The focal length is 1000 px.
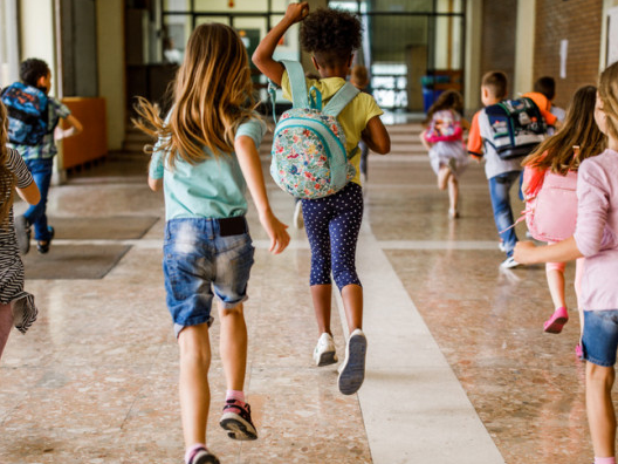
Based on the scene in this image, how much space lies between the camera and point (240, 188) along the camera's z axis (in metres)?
3.06

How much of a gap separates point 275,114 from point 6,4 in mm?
10072

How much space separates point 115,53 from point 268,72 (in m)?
15.2

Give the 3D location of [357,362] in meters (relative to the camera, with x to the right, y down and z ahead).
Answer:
(0.18, 0.49, 3.73)

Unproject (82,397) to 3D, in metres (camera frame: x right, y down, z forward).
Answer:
(-0.93, 0.68, 4.07)

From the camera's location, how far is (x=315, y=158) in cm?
370

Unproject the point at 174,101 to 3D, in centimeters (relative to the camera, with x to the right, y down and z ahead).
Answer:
(-40, -39, 299)

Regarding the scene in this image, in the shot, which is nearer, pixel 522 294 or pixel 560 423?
pixel 560 423

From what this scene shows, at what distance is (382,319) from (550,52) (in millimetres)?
12426

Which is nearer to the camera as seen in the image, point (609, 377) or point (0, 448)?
point (609, 377)

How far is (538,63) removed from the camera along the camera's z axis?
58.2 ft

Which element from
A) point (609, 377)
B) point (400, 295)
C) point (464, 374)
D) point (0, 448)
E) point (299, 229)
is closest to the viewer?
point (609, 377)

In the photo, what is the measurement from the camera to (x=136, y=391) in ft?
13.6

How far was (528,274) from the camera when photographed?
6.90 m

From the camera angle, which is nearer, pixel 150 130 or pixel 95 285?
pixel 150 130

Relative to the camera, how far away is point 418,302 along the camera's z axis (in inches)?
231

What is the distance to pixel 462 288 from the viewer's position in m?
6.32

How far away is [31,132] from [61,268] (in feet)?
3.49

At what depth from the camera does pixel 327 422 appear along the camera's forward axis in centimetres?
375

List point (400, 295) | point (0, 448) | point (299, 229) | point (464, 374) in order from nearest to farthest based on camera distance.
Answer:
point (0, 448) → point (464, 374) → point (400, 295) → point (299, 229)

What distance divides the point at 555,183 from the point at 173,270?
1.98 meters

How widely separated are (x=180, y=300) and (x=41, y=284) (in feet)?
12.4

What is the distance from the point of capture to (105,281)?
661 cm
